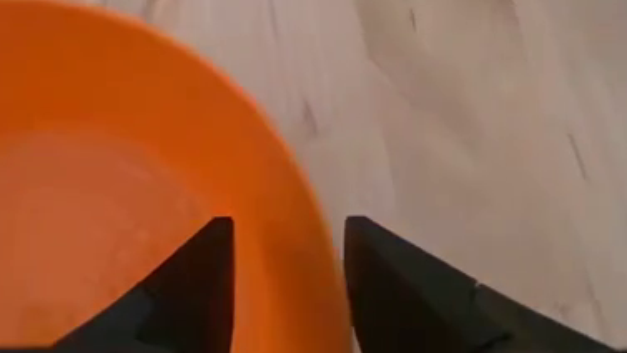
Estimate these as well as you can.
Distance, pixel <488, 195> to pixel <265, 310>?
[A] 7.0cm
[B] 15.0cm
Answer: A
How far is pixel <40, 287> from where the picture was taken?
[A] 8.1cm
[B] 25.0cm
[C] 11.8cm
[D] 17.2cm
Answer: C
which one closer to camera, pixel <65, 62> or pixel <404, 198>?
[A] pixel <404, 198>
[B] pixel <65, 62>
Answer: B
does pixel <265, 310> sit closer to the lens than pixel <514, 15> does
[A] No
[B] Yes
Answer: B
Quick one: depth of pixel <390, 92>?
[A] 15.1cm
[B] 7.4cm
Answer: A
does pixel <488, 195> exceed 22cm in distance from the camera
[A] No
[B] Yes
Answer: A
